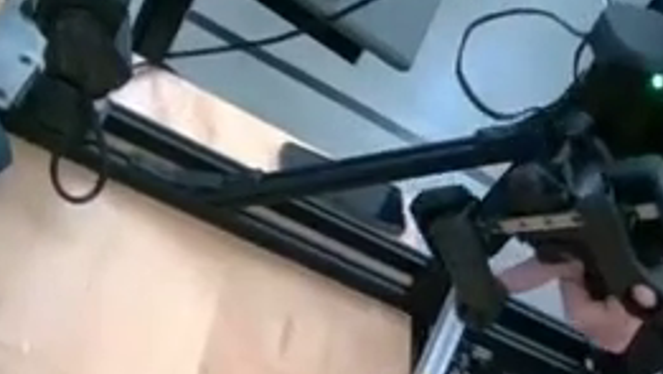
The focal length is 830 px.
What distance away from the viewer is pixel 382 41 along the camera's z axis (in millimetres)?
1060

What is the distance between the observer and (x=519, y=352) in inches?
32.99

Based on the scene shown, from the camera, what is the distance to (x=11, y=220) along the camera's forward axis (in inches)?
26.36

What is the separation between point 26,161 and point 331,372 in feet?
0.991

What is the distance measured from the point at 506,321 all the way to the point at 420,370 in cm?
16.8

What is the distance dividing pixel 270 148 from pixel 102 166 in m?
0.201

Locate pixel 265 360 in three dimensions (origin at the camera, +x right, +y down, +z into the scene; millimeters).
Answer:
(-52, 143, 685)

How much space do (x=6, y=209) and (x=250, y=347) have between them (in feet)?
0.693

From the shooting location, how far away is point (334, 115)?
2470 mm

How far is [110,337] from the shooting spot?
633mm

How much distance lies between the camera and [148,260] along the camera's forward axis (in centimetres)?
70.6

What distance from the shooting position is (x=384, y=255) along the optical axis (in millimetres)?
837

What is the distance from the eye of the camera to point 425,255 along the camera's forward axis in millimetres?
848

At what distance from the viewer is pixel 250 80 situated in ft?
7.832

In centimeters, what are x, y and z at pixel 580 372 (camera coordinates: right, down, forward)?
(27.1, 20.2, 85.5)

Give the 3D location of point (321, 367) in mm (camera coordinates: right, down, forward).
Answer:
(-7, 155, 707)
